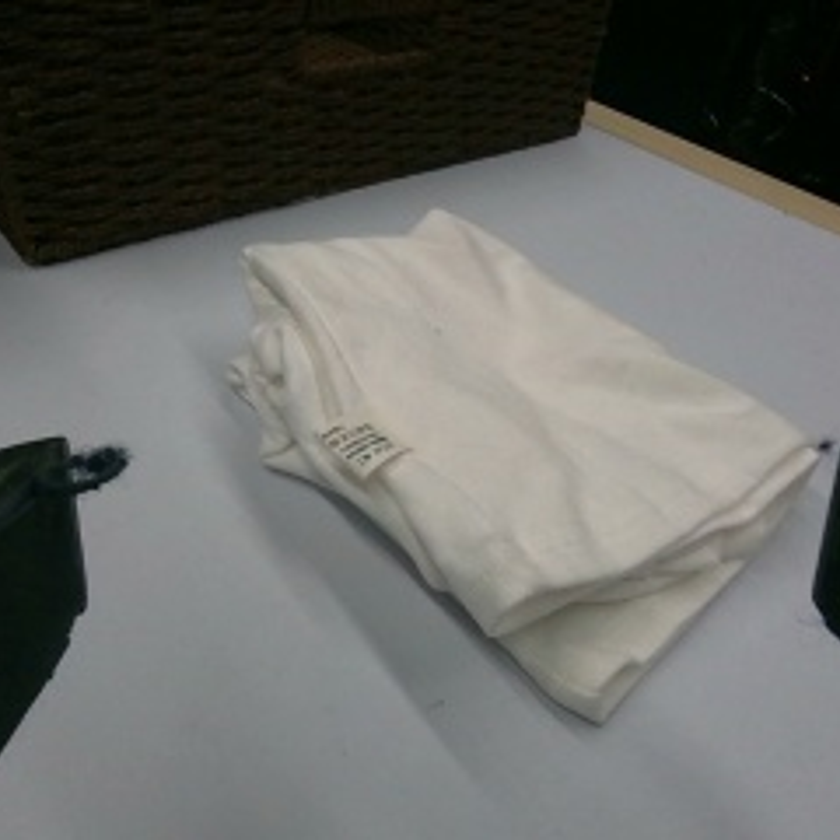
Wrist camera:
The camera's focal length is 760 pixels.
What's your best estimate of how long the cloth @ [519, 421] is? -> 18.9 centimetres
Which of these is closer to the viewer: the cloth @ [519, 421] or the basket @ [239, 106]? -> the cloth
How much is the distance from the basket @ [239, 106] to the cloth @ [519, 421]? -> 23.0 centimetres
